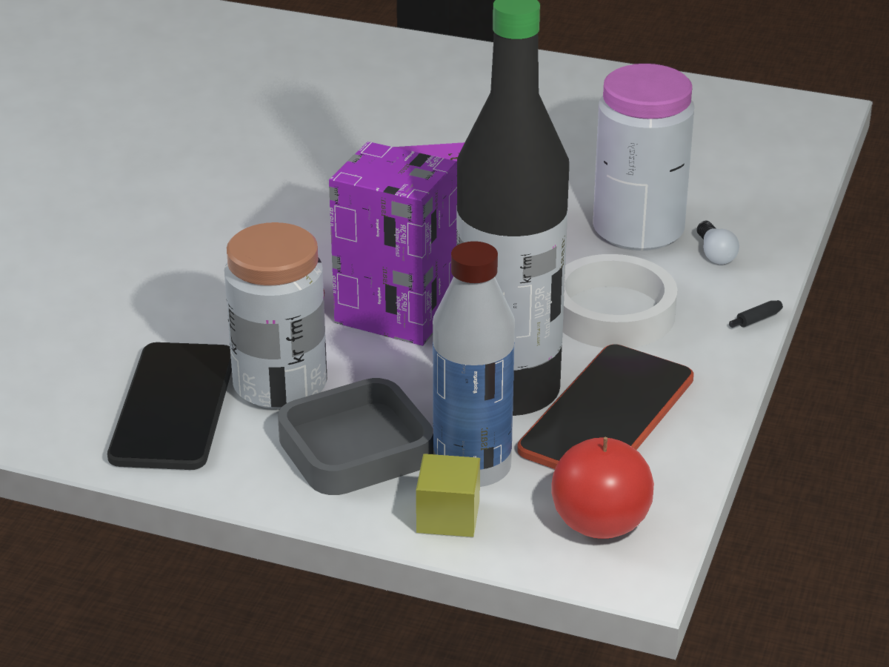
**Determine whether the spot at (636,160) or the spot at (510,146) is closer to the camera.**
The spot at (510,146)

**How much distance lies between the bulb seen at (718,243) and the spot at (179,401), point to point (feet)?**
1.5 ft

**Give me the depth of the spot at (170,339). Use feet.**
4.8 ft

